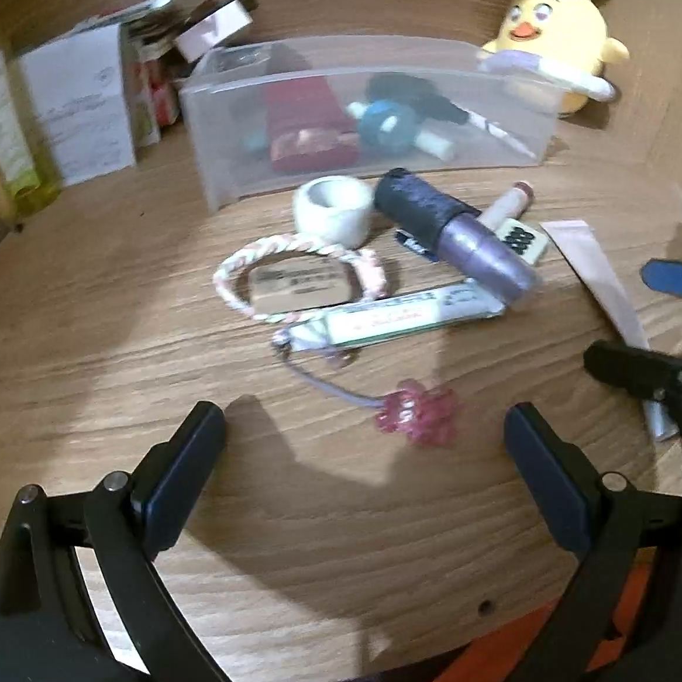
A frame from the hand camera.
Q: Which one's further back, the white tape roll at (333, 209) or the yellow plush chick at (552, 40)?
A: The yellow plush chick
Q: What gripper opening do I need for the white tape roll at (333, 209)? Round it.
A: 4 centimetres
Q: Estimate, in the real 3D scene, the distance from the pink charm at (417, 410) to the yellow plush chick at (552, 40). Round it.
A: 41 centimetres
Q: Between the purple bottle at (458, 233) and the white tube at (406, 312), what's the distance? Round it.
A: 4 centimetres
Q: What's the distance from my viewpoint to the purple bottle at (458, 233)? Round it.
A: 15 centimetres
